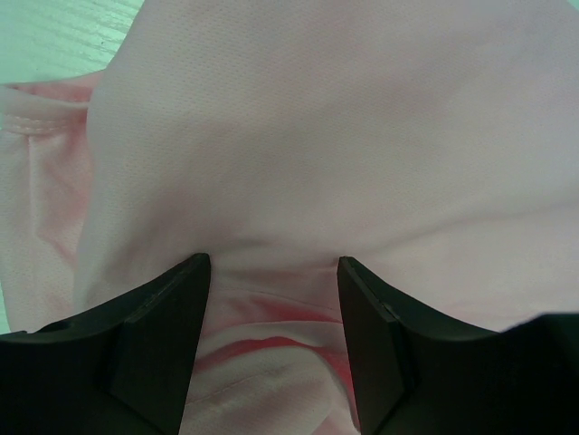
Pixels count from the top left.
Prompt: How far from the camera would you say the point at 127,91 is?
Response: 12.4 centimeters

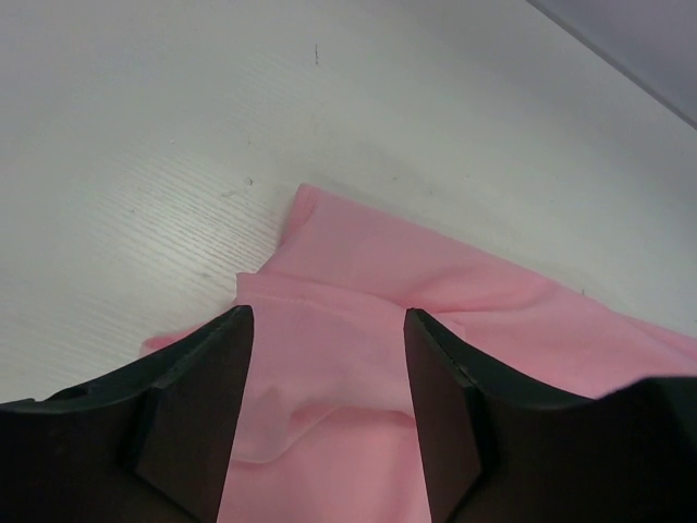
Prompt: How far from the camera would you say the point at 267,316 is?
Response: 23.1 centimeters

